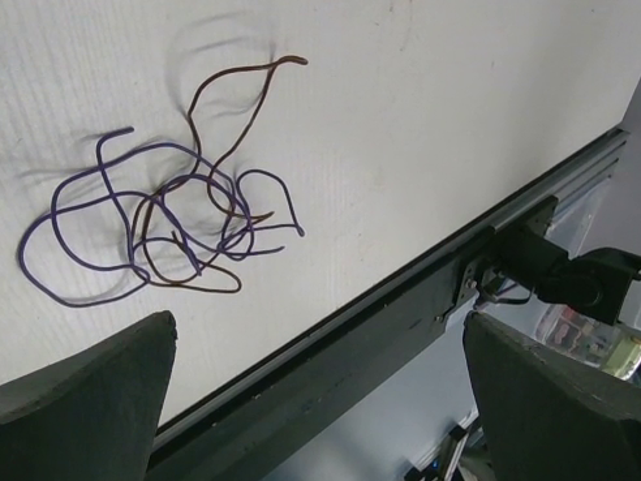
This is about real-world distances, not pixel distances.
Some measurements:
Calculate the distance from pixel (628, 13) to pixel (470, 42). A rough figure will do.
Around 29cm.

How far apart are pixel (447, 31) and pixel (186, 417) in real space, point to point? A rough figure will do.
It comes to 32cm.

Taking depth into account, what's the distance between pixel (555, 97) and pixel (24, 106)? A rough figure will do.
I get 48cm.

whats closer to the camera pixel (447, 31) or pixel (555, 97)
Pixel (447, 31), it seems.

